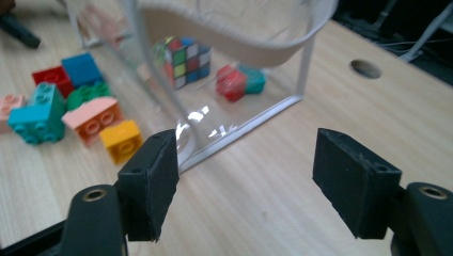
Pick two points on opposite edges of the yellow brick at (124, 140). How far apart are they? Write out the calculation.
Actual size ≈ 3.0 cm
Endpoints: (107, 149), (139, 133)
Apparent size = √((139 − 107)² + (149 − 133)²) = 36 px
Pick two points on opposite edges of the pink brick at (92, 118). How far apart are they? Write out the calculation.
Actual size ≈ 4.7 cm
Endpoints: (75, 132), (116, 99)
Apparent size = √((116 − 75)² + (132 − 99)²) = 53 px
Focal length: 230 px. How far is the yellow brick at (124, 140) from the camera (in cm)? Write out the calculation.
Distance = focal length × actual size ÷ apparent size = 230 × 3.0 ÷ 36 = 19.2 cm
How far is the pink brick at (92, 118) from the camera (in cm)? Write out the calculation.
Distance = focal length × actual size ÷ apparent size = 230 × 4.7 ÷ 53 = 20.4 cm
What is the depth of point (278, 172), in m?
0.238
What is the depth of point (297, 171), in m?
0.241
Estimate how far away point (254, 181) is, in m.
0.228
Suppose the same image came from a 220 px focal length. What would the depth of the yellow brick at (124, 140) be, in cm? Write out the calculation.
Distance = focal length × actual size ÷ apparent size = 220 × 3.0 ÷ 36 = 18.3 cm
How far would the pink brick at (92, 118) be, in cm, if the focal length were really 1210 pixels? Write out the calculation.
Distance = focal length × actual size ÷ apparent size = 1210 × 4.7 ÷ 53 = 107.3 cm
